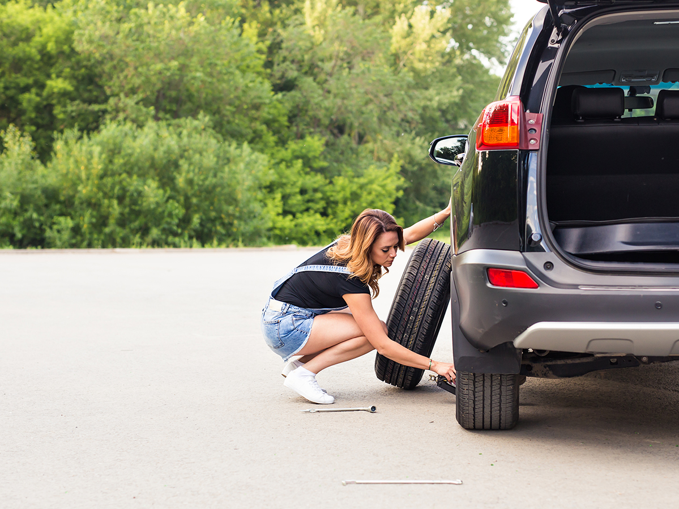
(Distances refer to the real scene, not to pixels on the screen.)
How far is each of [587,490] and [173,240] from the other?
77.6 ft

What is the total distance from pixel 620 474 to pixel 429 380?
2.21 meters

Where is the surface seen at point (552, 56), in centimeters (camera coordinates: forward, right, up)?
(347, 92, 85)

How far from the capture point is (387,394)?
498cm

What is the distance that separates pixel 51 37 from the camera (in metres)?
35.0

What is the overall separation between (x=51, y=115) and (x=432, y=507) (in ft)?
124

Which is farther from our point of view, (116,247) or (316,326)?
(116,247)

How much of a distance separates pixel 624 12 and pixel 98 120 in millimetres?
35141

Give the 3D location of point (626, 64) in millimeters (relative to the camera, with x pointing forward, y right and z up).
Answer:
(5211, 1862, 1231)

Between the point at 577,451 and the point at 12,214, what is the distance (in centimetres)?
2467

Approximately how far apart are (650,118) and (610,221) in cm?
135

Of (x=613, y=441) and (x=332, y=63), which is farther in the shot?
(x=332, y=63)

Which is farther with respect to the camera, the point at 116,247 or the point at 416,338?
the point at 116,247

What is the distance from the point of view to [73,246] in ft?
82.3

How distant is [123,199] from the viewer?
25934mm

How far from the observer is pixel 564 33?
346cm

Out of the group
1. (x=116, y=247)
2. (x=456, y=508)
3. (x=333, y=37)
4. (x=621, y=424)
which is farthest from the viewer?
(x=333, y=37)

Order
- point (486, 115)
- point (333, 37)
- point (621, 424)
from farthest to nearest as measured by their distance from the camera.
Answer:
point (333, 37), point (621, 424), point (486, 115)

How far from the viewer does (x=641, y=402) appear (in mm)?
4788

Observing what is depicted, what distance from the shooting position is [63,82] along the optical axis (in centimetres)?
3483

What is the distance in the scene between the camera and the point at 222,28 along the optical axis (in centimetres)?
3490

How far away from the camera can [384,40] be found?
4038 cm

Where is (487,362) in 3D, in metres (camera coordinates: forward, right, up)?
(3.62, 0.67, -0.49)
